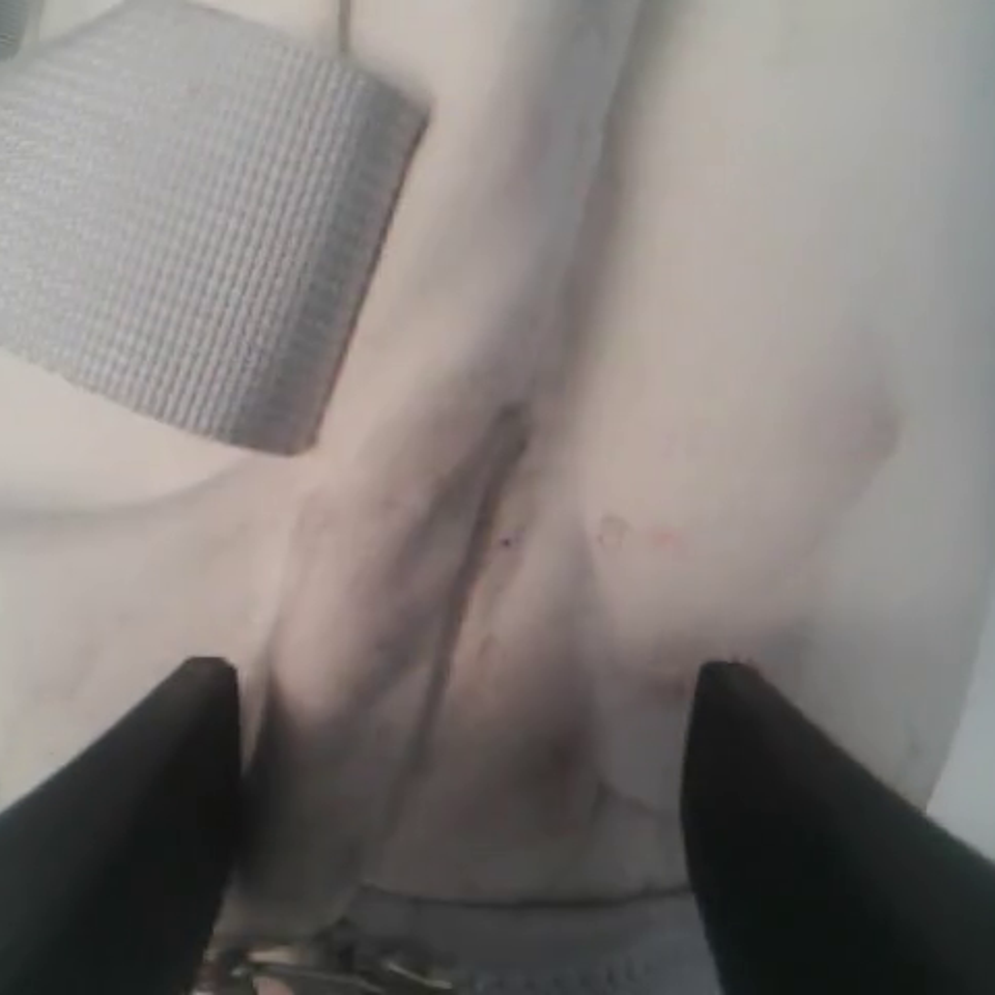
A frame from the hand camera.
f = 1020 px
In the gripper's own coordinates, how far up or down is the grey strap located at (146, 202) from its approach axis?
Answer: 59 millimetres up.
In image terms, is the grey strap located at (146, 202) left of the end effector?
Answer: Yes.
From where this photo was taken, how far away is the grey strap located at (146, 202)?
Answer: 100 millimetres.
